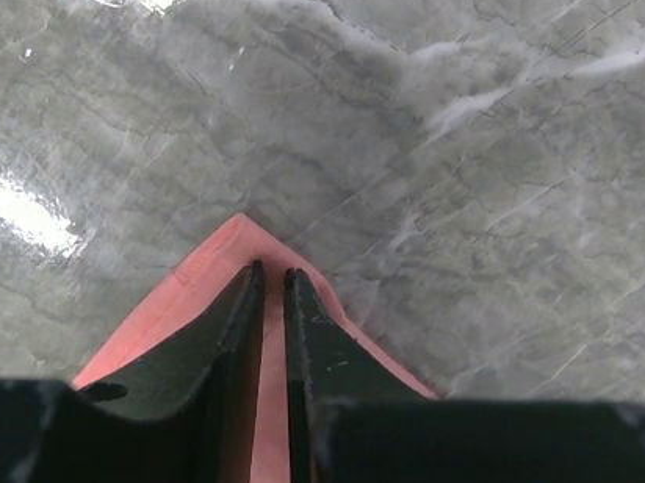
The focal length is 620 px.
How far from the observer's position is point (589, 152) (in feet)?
0.517

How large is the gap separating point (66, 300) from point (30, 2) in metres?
0.070

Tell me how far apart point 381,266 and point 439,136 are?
0.036 meters

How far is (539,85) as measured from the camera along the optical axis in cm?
15.0

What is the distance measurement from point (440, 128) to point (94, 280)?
93 mm

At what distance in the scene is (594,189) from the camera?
0.161 m

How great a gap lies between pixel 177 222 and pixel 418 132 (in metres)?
0.063

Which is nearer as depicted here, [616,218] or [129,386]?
[129,386]

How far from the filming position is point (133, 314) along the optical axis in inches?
6.03

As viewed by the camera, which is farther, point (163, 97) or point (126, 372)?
point (163, 97)

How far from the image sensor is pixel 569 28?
0.147 m

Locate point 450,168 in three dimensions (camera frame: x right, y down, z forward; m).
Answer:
(0.032, -0.018, 0.153)

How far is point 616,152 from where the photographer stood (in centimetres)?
15.9

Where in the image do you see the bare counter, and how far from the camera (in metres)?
[457,17], 0.142 metres

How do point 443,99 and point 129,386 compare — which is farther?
point 443,99

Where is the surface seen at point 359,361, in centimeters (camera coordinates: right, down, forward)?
(0.5, 1.7, 9.0)

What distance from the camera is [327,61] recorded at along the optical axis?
0.462 feet

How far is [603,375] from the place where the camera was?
7.07 inches
